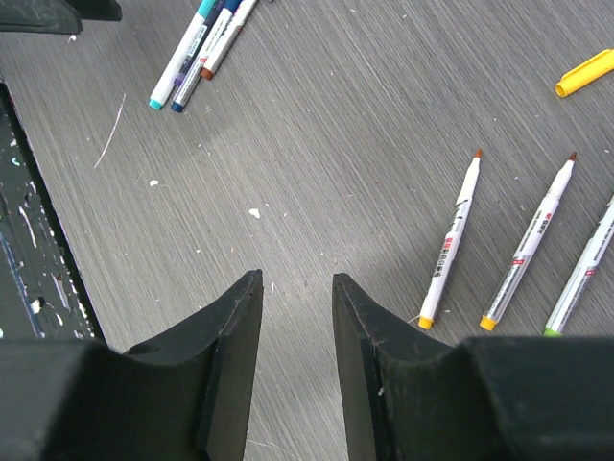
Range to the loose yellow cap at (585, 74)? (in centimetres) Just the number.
25.1
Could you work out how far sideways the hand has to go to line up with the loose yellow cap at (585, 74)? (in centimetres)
19.3 to the right
